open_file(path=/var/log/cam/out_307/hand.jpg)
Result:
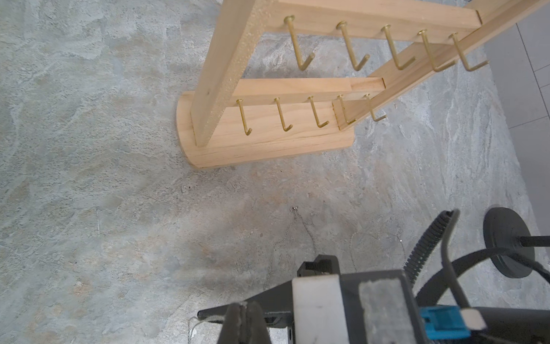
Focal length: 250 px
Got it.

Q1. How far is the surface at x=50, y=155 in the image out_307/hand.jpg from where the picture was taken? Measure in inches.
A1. 8.1 in

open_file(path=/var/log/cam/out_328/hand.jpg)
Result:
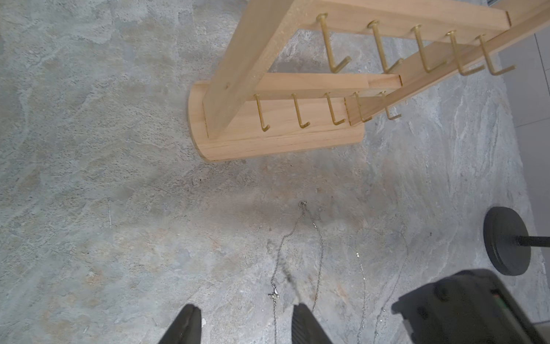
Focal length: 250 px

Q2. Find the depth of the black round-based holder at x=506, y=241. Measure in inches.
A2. 18.5 in

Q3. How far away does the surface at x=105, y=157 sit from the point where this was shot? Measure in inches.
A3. 8.6 in

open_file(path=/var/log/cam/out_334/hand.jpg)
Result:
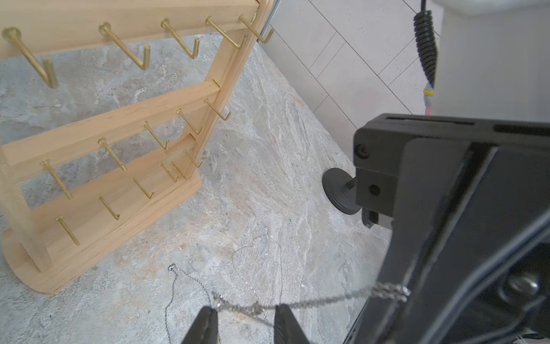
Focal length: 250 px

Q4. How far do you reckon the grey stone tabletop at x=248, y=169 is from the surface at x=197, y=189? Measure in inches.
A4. 4.8 in

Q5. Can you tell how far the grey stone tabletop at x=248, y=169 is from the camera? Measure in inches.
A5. 18.9 in

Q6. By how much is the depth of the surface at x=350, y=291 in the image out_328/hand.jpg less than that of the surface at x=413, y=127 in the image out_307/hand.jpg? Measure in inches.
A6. 4.9 in

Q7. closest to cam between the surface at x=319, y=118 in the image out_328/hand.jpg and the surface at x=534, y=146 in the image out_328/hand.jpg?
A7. the surface at x=319, y=118 in the image out_328/hand.jpg

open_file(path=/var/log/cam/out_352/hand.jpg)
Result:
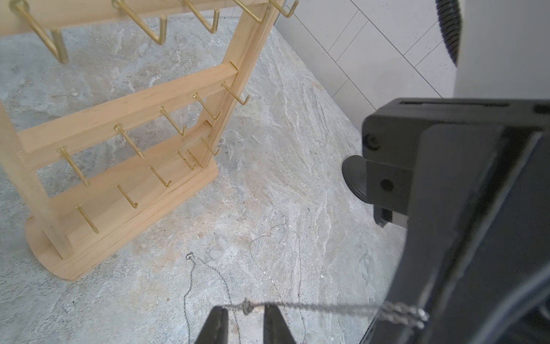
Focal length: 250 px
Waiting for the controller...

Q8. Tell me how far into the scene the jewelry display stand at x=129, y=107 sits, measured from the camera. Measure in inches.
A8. 6.9 in

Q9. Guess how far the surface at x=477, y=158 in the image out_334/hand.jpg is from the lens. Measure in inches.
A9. 3.5 in

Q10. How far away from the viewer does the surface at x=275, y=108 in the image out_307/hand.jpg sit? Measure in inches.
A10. 12.1 in

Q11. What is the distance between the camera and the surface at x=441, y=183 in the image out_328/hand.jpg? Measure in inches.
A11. 17.5 in

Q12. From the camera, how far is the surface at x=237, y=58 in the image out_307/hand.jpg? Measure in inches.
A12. 5.7 in

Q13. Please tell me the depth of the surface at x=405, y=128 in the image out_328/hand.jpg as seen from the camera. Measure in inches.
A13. 16.8 in

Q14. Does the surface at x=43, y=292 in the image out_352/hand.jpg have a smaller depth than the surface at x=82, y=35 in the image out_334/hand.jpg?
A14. no

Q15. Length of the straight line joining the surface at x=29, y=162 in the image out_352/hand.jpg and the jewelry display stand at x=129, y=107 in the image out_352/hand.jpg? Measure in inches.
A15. 2.8 in

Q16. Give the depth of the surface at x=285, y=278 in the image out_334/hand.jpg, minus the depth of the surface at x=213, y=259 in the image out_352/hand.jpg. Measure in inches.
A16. 3.0 in

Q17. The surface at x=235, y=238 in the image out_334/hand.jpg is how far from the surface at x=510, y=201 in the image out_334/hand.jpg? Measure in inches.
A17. 13.8 in

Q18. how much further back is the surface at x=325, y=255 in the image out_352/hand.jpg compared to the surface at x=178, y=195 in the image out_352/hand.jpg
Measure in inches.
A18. 3.7 in

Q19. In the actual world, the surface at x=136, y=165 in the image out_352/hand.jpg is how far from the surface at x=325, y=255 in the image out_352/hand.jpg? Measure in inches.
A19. 12.9 in

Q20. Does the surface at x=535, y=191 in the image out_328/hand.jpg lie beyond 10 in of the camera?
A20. yes

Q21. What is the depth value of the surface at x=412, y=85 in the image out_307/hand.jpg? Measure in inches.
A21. 10.6 in

